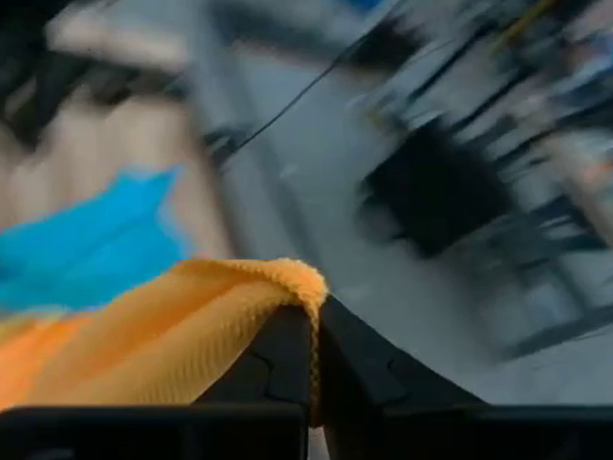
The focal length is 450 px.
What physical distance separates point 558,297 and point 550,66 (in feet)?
4.580

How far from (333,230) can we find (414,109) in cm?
157.1

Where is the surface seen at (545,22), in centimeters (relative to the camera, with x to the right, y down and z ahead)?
(135.1, -117.8, 263.6)

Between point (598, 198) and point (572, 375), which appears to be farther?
point (572, 375)

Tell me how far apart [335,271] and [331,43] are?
86.74 inches

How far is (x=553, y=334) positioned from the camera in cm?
265.8

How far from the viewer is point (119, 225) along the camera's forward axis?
1.916 ft

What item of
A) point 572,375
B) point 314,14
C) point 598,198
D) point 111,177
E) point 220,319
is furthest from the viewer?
point 314,14

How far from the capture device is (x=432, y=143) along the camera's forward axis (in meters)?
2.305

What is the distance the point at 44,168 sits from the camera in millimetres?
584

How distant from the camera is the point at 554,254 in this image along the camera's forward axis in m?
2.427

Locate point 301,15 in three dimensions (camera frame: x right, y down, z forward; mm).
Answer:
(-50, -1697, 3555)

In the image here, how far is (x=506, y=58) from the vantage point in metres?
2.834

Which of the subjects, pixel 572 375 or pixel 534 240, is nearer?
pixel 534 240

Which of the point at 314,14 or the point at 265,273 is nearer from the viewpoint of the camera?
the point at 265,273

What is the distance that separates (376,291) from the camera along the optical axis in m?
2.269

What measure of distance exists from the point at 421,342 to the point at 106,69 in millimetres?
2144

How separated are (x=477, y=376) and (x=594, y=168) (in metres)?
1.284

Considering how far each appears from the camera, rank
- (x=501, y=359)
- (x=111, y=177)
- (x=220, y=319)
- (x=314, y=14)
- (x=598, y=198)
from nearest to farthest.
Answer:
(x=220, y=319), (x=111, y=177), (x=598, y=198), (x=501, y=359), (x=314, y=14)

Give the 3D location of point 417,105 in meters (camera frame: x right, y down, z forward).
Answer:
(0.839, -0.951, 3.483)

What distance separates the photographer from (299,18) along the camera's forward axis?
3.524 metres

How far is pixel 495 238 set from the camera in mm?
2929

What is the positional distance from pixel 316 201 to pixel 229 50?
3.663 feet
